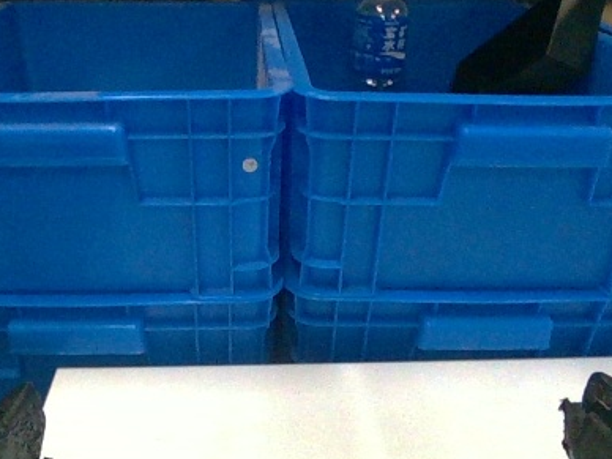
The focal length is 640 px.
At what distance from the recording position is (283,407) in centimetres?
44.8

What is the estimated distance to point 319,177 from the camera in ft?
1.462

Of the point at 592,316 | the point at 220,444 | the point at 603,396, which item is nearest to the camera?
the point at 603,396

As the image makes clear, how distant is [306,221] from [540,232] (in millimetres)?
170

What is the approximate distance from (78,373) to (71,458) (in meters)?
0.084

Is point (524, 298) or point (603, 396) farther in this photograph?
point (524, 298)

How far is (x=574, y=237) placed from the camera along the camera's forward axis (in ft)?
1.588

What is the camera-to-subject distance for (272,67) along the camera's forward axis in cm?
46.5

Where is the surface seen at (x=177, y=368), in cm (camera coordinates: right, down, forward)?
(-9.9, 10.7, 47.9)

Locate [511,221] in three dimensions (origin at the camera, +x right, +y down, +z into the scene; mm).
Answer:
(147, -5, 472)

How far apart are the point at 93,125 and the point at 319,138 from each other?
0.145 metres

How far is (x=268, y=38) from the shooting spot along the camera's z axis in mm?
565

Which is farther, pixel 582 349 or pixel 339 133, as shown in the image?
pixel 582 349

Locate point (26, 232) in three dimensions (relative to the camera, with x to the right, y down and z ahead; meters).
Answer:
(-0.195, 0.002, 0.432)

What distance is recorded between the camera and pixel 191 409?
1.443ft

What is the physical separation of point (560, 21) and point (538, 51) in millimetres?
32

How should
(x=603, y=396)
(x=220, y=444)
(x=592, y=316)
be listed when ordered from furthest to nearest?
(x=592, y=316), (x=220, y=444), (x=603, y=396)

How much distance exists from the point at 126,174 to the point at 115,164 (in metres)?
0.016

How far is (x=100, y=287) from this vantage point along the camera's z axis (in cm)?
45.9

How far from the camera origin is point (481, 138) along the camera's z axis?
1.391ft

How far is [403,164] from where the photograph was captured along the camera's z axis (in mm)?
441

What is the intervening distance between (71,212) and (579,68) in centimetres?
48.8

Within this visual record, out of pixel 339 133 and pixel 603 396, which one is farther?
pixel 339 133
